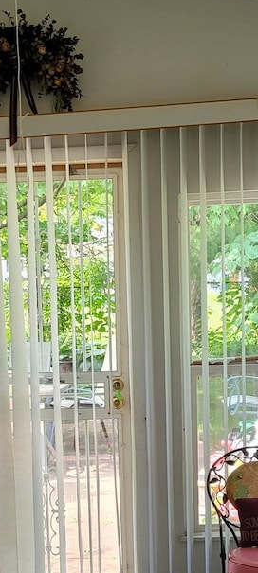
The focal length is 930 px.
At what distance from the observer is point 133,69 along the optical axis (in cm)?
418

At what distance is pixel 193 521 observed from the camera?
410cm

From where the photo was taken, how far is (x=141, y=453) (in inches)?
162

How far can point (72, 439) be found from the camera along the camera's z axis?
414cm

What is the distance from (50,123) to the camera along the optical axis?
4029 millimetres

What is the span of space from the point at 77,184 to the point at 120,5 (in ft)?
2.57

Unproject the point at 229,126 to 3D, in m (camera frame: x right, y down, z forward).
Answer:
(0.42, -0.67, 4.09)

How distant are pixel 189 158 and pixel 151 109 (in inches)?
11.5

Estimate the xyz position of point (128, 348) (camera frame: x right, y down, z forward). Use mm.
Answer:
(-2, 277, 4173)

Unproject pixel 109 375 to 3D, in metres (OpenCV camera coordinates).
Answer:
(-0.09, 0.40, 4.16)

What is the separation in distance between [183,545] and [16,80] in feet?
7.04

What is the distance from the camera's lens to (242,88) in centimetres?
417

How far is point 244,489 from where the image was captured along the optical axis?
3785 millimetres

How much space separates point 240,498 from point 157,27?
6.68 feet

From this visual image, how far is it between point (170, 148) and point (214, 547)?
5.82 ft

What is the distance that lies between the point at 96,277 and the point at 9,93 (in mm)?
879

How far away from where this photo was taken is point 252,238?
4087 millimetres

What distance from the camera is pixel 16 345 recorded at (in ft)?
13.4
